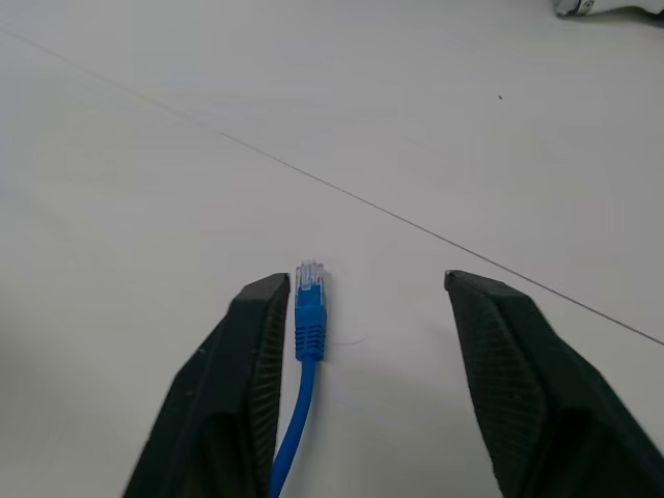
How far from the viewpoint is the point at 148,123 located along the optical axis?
0.818 ft

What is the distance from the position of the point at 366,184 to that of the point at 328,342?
0.090 meters

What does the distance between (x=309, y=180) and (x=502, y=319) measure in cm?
15.3

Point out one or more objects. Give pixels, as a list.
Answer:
- blue Ethernet cable (308, 310)

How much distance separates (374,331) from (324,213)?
0.067m

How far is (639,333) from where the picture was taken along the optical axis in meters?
0.151

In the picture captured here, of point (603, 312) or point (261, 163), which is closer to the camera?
point (603, 312)

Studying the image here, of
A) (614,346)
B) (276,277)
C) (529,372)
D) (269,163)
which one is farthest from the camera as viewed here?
(269,163)

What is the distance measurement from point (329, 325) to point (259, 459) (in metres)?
0.089

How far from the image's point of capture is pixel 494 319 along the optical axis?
2.87 inches

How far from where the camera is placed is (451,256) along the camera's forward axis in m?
0.176

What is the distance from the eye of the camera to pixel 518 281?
16.6 centimetres

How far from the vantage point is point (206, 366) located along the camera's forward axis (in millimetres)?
66

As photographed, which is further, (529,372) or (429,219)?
(429,219)

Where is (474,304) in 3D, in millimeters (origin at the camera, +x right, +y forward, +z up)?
(29, 82, -11)

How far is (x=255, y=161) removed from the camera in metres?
0.222

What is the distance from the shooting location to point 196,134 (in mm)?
240

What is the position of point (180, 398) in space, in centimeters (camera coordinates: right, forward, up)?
(-2.3, 6.3, -2.3)
